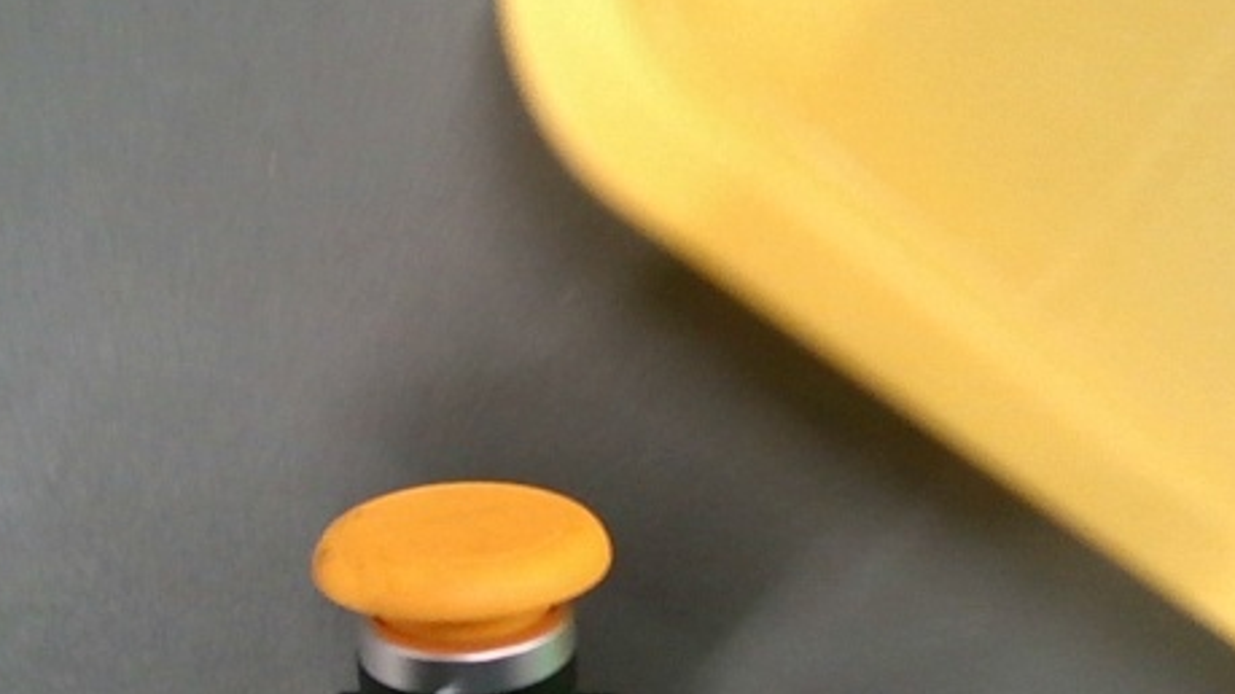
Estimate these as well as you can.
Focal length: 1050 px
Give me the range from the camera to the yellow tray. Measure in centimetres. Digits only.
16.0
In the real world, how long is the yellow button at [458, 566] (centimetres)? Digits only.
3.9
